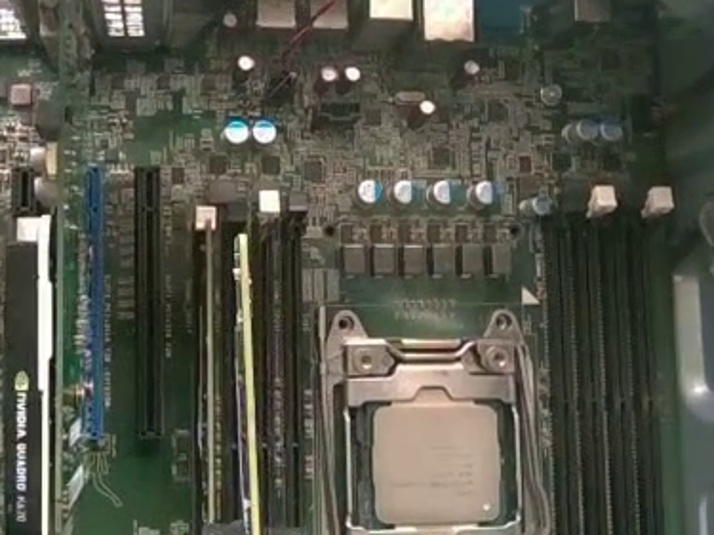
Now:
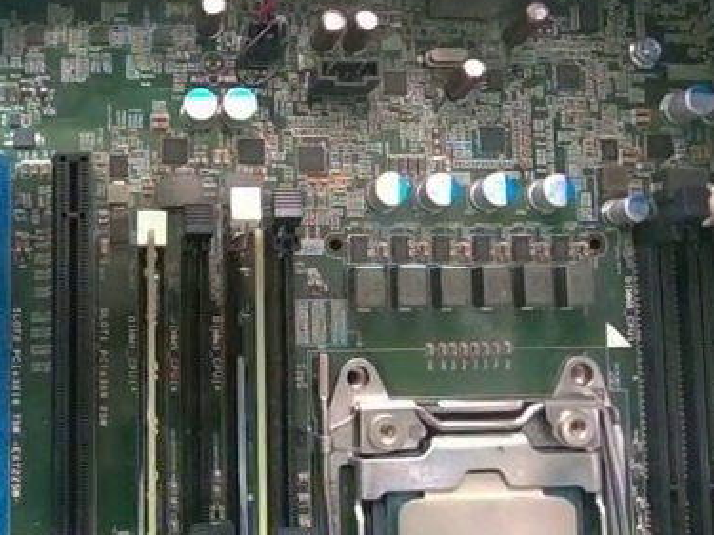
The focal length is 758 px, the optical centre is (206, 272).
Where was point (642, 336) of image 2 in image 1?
[547, 295]
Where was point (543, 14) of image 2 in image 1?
[476, 69]
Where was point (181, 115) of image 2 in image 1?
[222, 139]
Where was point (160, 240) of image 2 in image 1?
[213, 227]
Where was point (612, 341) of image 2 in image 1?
[525, 299]
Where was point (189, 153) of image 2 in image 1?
[227, 166]
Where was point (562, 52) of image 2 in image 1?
[492, 94]
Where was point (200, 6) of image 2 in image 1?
[236, 63]
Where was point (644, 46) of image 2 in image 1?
[550, 90]
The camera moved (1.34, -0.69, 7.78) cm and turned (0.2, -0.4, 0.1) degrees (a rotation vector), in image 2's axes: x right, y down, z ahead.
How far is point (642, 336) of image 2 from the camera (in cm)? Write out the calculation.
In image 1: (547, 295)
Lens distortion: small
Corrected for the turn = (547, 295) rotated by (-0.2, 0.4, -0.1) degrees = (553, 297)
Disparity in x = 553 - 642 = -89 px
Pixels from centre = 553 - 206 = 347 px
Depth = (focal length * move right - pixels from centre * move ahead) / disparity = (758 * 1.34 - 347 * 7.78) / (-89) = (1015.72 - 2699.66) / (-89) = -1683.94 / (-89) = 18.9 cm
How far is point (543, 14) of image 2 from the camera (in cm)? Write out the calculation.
In image 1: (476, 69)
Lens distortion: small
Corrected for the turn = (476, 69) rotated by (-0.2, 0.4, -0.1) degrees = (481, 71)
Disparity in x = 481 - 543 = -62 px
Pixels from centre = 481 - 206 = 275 px
Depth = (focal length * move right - pixels from centre * move ahead) / disparity = (758 * 1.34 - 275 * 7.78) / (-62) = (1015.72 - 2139.5) / (-62) = -1123.78 / (-62) = 18.1 cm
